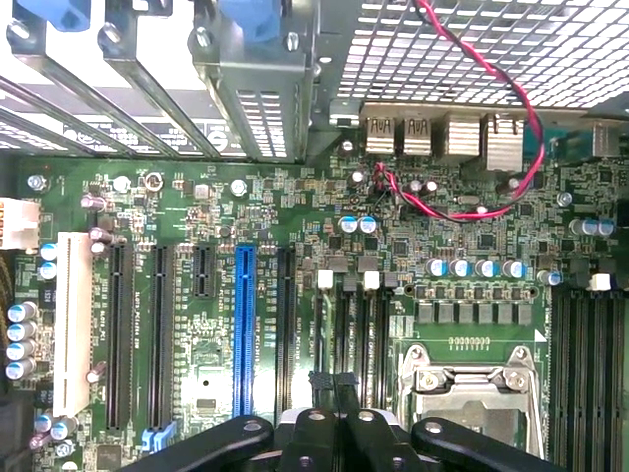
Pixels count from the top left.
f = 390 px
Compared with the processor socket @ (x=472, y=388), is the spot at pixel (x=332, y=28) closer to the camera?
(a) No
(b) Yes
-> (b) Yes
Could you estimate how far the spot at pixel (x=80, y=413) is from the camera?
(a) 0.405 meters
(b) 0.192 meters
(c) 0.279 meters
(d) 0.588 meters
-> (b) 0.192 meters
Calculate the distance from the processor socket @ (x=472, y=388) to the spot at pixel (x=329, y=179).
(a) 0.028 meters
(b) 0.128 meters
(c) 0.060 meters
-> (b) 0.128 meters
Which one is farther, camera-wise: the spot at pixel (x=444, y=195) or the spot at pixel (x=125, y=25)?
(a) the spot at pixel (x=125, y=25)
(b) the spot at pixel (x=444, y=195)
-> (b) the spot at pixel (x=444, y=195)
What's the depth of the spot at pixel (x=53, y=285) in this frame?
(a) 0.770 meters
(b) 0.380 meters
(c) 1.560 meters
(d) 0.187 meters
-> (d) 0.187 meters
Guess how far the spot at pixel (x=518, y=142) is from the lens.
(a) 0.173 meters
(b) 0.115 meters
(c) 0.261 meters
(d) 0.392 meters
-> (a) 0.173 meters
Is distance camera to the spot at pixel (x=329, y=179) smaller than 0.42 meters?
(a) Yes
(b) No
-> (a) Yes
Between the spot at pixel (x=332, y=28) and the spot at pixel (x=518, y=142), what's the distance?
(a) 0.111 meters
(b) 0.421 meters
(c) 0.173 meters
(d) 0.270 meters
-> (a) 0.111 meters
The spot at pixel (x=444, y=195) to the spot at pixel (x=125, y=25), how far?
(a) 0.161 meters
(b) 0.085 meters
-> (a) 0.161 meters
